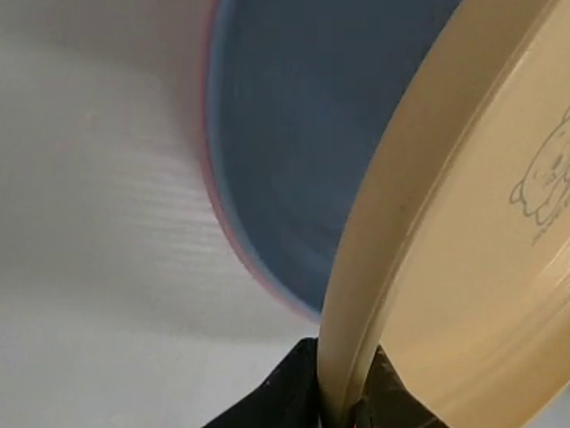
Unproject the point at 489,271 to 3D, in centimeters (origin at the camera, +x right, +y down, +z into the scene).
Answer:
(6.0, 1.7, 17.4)

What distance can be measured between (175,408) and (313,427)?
5.89 inches

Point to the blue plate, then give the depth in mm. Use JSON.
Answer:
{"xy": [302, 89], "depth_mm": 195}

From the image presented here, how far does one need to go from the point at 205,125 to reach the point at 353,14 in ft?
0.18

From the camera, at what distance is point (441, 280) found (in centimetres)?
16.0

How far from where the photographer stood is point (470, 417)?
198 millimetres

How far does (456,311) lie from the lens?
0.17m

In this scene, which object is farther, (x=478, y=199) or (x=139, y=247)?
(x=139, y=247)

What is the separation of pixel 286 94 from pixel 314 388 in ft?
0.34

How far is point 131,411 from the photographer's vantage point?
9.49 inches

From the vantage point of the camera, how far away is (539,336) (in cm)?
21.0

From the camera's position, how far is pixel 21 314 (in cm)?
20.6

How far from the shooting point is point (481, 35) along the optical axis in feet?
0.28

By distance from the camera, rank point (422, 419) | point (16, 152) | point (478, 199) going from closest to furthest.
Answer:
point (422, 419) → point (478, 199) → point (16, 152)

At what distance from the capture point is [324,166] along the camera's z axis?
20.9 cm

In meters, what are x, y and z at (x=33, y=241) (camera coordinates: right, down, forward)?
(-0.075, 0.009, 0.195)

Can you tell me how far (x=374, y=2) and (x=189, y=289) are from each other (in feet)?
0.37

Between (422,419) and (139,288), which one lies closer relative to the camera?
(422,419)
